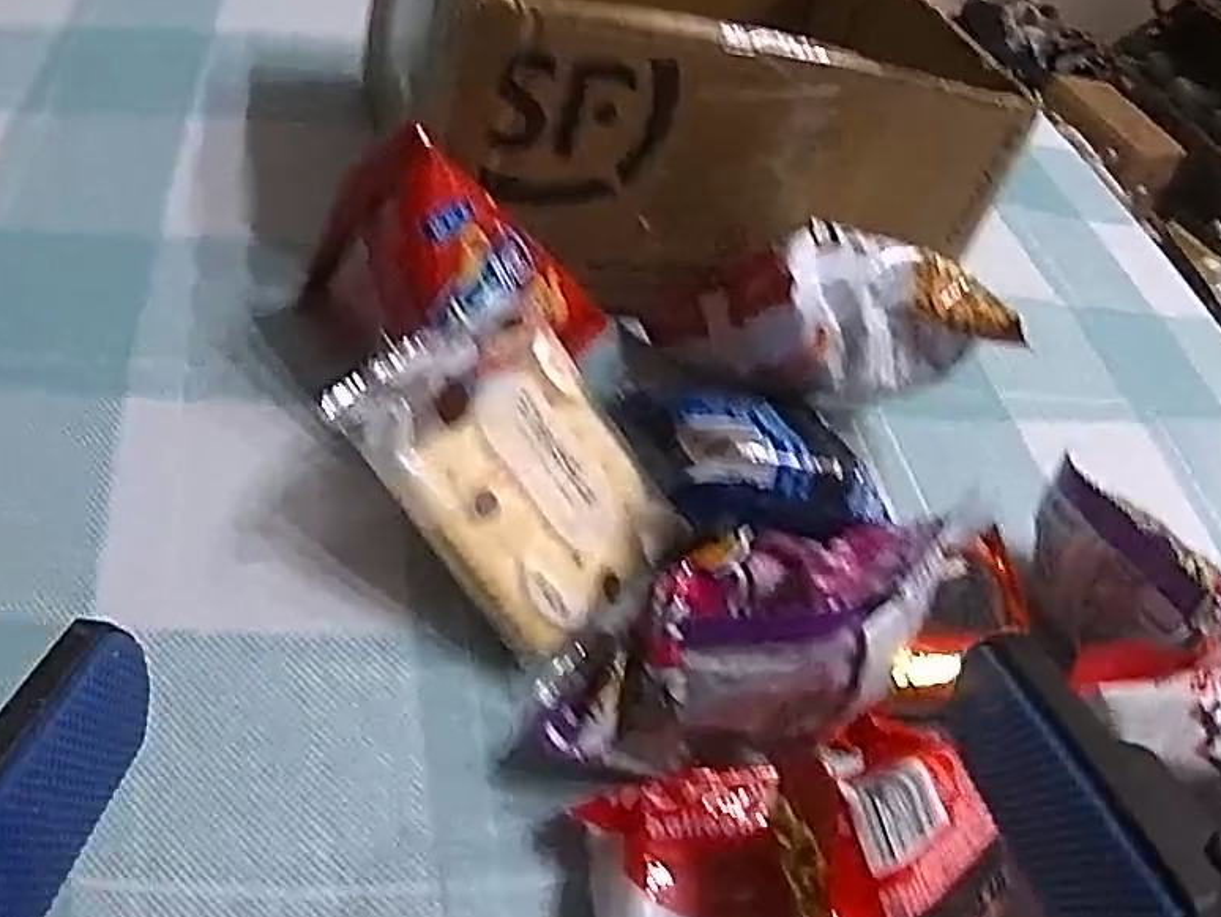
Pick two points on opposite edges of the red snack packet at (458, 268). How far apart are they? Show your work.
True size ≈ 4.4 cm
Endpoints: (389, 337), (508, 219)
Apparent size = √((508 - 389)² + (337 - 219)²) = 168 px
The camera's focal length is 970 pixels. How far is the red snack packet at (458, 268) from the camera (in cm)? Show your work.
Distance from the camera = focal length · true size / apparent size = 970 · 4.4 / 168 = 25.4 cm
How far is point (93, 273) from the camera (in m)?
0.285
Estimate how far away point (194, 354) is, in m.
0.271
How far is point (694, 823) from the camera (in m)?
0.178
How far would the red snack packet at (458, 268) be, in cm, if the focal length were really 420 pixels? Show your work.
Distance from the camera = focal length · true size / apparent size = 420 · 4.4 / 168 = 11.0 cm
